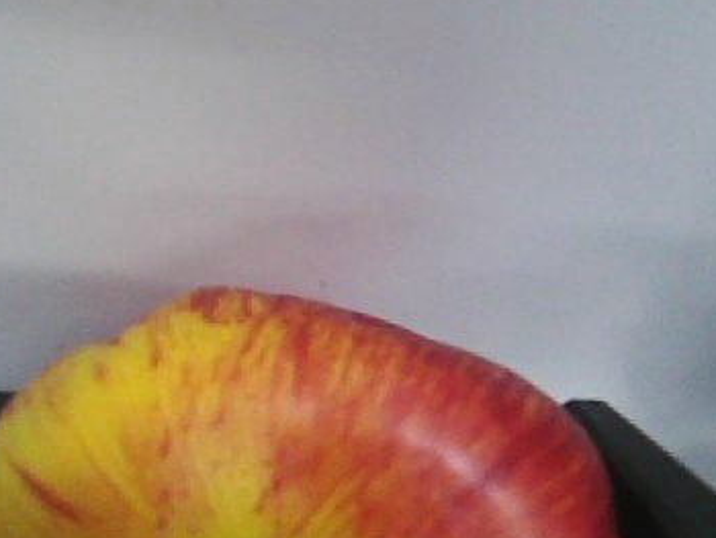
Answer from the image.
The range from the camera to the apple at pixel x=285, y=536 is 90 millimeters.
Relative to the camera, point x=500, y=150 sits at a depth of 136 millimeters.
distance from point x=127, y=487 to the apple at pixel x=285, y=536 is roughly 15 millimeters
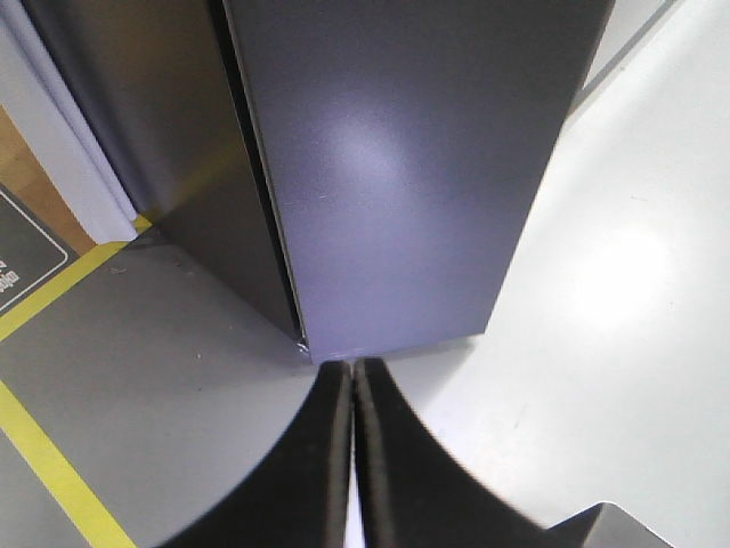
The range from the camera to the door at pixel x=411, y=172 is 639 millimeters.
Relative to the camera, point x=179, y=25 sits at a depth of 584 millimeters.
distance from the door at pixel x=411, y=172 to point x=140, y=236 is roughly 948 millimeters
